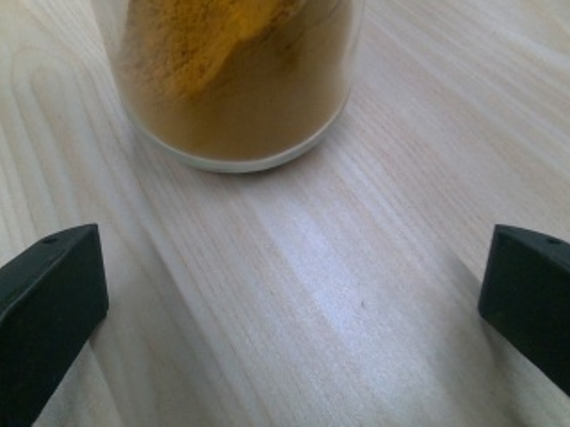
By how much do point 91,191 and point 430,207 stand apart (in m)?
0.131

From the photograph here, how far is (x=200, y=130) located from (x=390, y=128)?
0.086 meters

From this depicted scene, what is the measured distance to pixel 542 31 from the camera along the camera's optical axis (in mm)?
211

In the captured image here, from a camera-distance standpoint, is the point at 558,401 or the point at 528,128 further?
the point at 528,128

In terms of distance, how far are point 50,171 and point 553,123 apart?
21.5 centimetres

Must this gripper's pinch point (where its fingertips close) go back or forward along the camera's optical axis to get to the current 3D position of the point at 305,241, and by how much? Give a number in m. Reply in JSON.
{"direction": "forward", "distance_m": 0.030}

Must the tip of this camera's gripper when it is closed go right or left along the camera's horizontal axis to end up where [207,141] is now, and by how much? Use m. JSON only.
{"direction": "left", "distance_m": 0.027}

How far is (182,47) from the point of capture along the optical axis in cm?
10.6

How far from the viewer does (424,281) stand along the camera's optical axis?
0.456ft

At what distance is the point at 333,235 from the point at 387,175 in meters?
0.036

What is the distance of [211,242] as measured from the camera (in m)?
0.139

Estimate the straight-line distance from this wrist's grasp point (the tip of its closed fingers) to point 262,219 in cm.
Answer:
3.4

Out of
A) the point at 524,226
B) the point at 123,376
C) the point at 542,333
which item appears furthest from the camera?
the point at 524,226

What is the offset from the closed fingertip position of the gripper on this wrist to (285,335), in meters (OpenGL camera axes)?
(-0.001, -0.033, -0.013)

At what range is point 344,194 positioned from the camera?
6.03 inches

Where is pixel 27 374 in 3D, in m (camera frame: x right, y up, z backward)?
(-0.045, -0.028, -0.064)

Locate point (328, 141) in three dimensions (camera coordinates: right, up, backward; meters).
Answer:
(0.018, 0.030, -0.165)

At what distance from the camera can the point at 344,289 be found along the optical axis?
0.135 meters

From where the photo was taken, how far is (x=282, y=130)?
0.134m

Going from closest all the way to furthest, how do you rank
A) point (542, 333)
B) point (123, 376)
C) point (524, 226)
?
point (542, 333), point (123, 376), point (524, 226)

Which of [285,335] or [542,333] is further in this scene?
[285,335]

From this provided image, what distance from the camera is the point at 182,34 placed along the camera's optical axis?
10.3 cm

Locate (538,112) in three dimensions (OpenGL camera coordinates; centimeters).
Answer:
(11.4, 4.6, -18.3)

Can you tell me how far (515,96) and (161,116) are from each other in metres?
0.161

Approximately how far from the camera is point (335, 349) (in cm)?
12.5

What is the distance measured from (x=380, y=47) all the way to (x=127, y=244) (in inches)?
6.02

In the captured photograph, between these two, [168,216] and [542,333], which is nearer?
[542,333]
